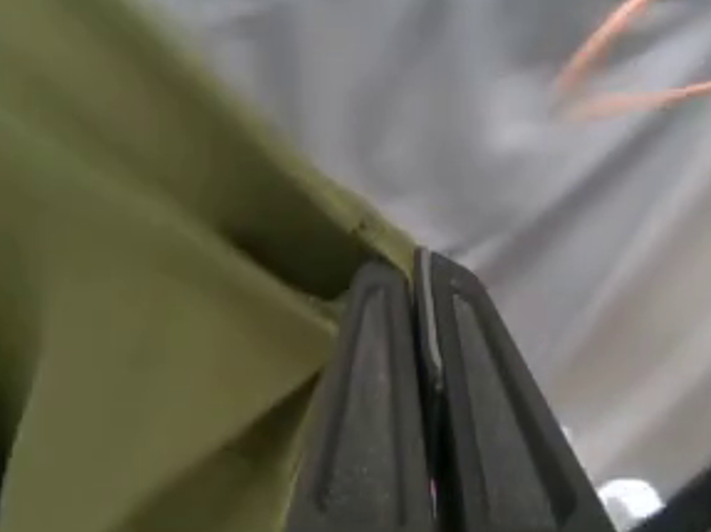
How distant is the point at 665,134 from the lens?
1.923 ft

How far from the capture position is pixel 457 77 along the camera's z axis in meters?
0.524

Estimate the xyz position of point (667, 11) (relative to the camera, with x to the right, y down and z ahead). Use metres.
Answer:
(0.197, -0.162, 0.515)

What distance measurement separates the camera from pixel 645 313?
46.45 inches

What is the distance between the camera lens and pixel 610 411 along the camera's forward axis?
4.200 feet

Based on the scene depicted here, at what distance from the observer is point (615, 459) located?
4.243 feet

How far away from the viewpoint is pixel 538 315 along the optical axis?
2.321 ft

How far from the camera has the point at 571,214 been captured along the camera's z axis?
2.092ft

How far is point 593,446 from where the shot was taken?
1.302m

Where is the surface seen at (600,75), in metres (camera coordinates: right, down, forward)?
(0.165, -0.129, 0.548)

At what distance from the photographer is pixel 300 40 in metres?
0.487

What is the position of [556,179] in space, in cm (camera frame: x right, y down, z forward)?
(14.8, -6.5, 60.3)
